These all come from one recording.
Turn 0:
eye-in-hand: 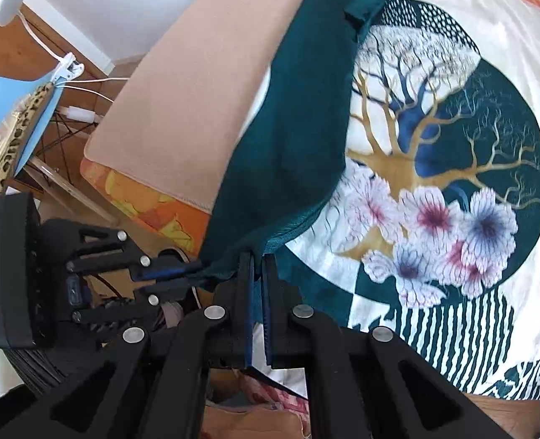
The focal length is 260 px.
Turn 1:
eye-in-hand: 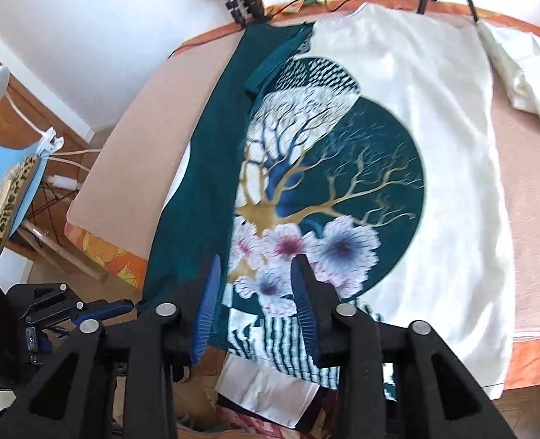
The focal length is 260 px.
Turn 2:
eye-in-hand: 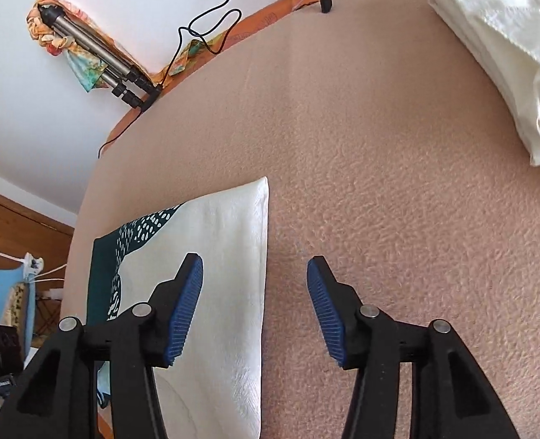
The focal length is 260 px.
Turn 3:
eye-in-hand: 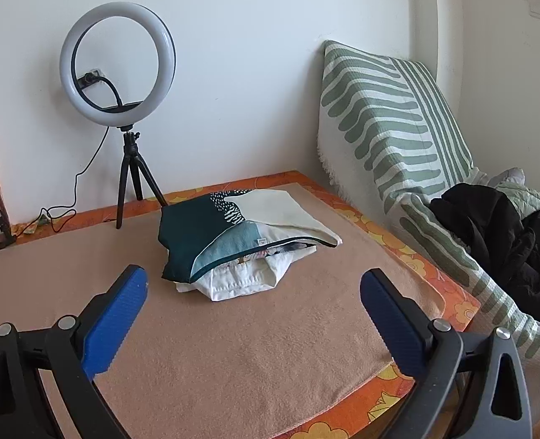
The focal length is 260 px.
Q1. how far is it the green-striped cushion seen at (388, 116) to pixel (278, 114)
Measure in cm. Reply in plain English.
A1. Somewhere around 31 cm.

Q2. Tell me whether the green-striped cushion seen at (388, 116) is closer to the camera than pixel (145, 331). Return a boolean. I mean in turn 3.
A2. false

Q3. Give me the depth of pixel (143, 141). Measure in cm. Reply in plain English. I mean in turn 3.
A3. 55 cm.

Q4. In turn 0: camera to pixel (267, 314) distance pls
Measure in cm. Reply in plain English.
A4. 8 cm, roughly.

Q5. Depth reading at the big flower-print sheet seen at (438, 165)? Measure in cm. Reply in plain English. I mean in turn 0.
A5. It's 16 cm away.

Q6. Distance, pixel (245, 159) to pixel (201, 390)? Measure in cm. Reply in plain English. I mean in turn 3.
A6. Straight line: 59 cm.

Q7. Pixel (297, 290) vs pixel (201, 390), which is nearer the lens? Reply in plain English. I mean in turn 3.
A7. The closer one is pixel (201, 390).

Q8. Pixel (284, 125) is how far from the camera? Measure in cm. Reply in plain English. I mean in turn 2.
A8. 19 cm, roughly.

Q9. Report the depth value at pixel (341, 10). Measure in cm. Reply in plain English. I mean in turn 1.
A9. Roughly 37 cm.

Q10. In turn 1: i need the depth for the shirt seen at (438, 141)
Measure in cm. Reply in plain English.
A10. Estimated at 21 cm.

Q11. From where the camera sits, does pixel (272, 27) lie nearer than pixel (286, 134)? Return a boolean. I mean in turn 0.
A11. false

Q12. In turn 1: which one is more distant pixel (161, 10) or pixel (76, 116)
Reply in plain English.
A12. My answer is pixel (76, 116).

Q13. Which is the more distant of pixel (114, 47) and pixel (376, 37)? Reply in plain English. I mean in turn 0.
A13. Pixel (114, 47) is the more distant one.

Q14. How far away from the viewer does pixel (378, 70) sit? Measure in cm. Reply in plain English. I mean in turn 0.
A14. Maybe 19 cm.

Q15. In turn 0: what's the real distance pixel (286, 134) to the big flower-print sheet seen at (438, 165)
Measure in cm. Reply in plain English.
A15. It comes to 13 cm.

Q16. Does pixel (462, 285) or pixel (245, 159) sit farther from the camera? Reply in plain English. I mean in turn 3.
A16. Pixel (245, 159) is farther.

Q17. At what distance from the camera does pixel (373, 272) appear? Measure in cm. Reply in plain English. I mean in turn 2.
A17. The depth is 12 cm.

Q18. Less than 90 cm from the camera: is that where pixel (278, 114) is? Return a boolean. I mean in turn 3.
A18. true

